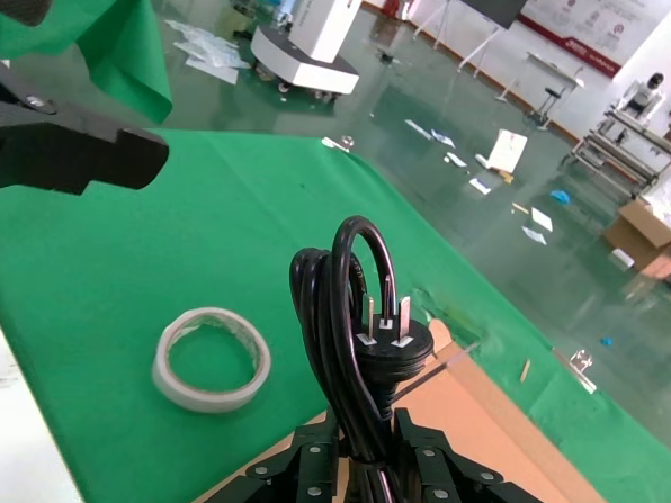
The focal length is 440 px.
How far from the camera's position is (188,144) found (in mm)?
588

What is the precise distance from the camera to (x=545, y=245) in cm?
326.8

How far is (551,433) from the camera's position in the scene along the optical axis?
0.48 metres

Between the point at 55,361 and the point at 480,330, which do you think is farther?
the point at 480,330

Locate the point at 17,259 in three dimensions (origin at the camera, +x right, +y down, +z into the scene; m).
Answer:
(-0.251, 0.006, 0.349)

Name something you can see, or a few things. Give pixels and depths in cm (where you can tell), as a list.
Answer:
- brown cardboard [488, 416]: 45.4 cm
- cable [352, 323]

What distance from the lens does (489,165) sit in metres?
3.83

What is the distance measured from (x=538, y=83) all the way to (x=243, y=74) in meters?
5.61

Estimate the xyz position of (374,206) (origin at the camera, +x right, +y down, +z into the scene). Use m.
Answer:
(0.062, -0.071, 0.700)

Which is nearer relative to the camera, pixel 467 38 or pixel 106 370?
pixel 106 370

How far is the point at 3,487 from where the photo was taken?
0.24 meters

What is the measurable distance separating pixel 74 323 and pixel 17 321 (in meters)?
0.04

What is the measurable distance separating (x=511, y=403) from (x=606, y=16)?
7622mm

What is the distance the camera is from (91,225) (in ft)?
1.34

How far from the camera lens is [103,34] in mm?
1124

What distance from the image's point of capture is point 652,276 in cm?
365.7

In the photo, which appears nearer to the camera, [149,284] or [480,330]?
[149,284]

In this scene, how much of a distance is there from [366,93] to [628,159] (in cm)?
404.0
